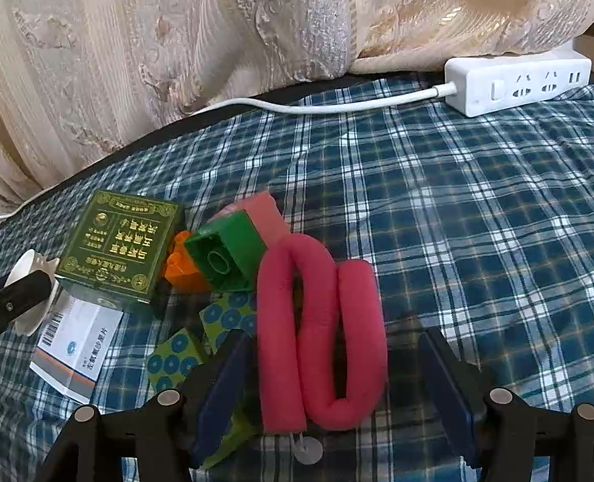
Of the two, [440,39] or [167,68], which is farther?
[167,68]

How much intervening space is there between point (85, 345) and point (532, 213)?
0.269 metres

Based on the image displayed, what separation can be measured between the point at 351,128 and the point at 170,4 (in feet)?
0.784

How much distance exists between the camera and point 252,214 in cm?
14.4

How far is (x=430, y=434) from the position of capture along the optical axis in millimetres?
93

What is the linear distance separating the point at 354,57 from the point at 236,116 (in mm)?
138

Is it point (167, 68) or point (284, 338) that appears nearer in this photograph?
point (284, 338)

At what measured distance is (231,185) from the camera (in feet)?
0.769

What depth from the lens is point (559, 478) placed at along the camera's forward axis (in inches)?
1.49

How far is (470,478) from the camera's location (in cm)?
7.6

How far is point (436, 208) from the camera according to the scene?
16.2 cm

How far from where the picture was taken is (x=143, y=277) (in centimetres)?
15.1

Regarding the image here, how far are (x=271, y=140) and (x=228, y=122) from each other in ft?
0.290

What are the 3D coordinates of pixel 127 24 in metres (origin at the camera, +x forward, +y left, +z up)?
(0.252, 0.197, 0.238)

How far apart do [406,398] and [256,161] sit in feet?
0.656

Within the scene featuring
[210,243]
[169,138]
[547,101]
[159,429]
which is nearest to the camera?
[159,429]

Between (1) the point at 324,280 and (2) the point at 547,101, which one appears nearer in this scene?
(1) the point at 324,280

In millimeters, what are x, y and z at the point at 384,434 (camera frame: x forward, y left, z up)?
(99, -31, -73)

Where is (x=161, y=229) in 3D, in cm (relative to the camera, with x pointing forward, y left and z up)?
(17.0, 7.8, 0.7)

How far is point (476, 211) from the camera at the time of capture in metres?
0.153

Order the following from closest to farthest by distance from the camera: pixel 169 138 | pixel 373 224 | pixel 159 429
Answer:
pixel 159 429 → pixel 373 224 → pixel 169 138

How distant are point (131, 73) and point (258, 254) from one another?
1.045 feet

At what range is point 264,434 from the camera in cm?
11.2
